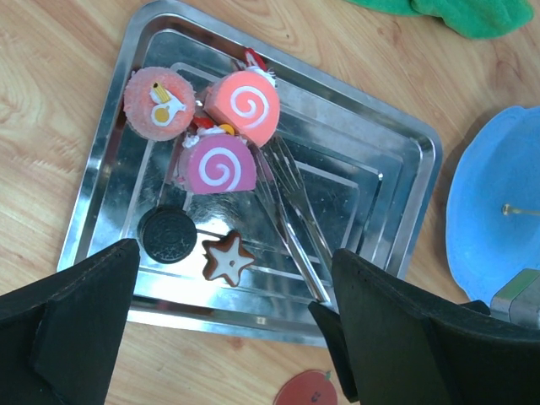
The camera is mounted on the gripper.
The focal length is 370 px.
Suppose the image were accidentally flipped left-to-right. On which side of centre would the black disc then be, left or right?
Right.
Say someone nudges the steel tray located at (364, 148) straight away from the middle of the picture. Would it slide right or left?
Right.
